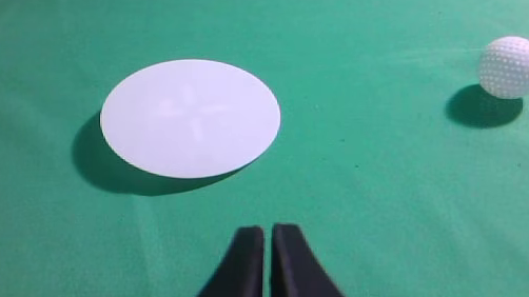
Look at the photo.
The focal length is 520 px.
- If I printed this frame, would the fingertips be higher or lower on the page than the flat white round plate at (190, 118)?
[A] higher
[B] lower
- [B]
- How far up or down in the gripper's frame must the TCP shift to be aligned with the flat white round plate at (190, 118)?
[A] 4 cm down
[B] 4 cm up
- [A]
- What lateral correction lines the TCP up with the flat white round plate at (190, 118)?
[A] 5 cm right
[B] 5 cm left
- [B]
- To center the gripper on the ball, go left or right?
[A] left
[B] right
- [B]
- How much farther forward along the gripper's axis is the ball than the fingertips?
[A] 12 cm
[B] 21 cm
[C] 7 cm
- [B]
